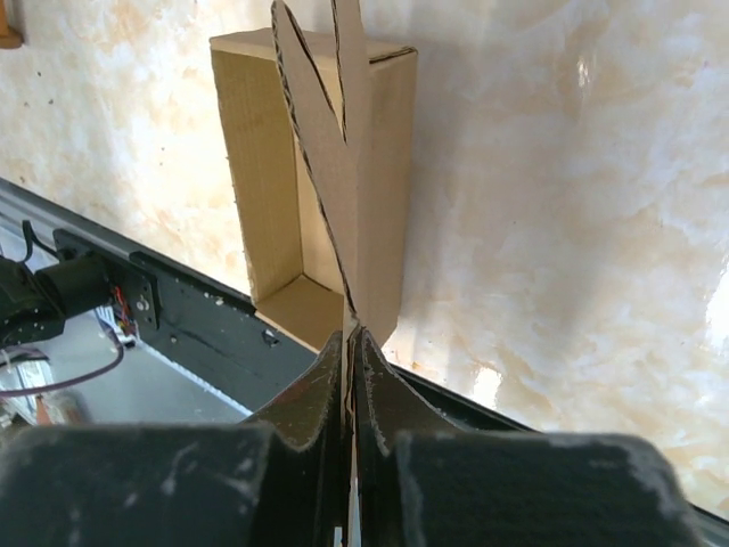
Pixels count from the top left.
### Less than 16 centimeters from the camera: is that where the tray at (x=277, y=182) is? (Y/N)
N

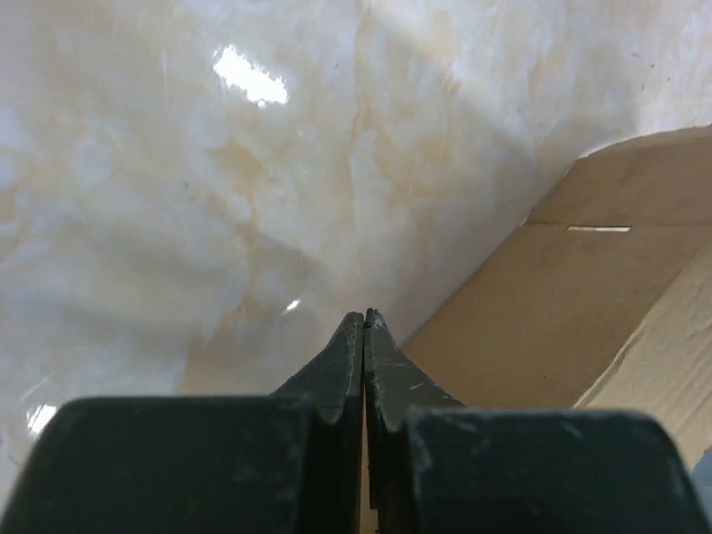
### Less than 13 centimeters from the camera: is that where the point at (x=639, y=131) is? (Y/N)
N

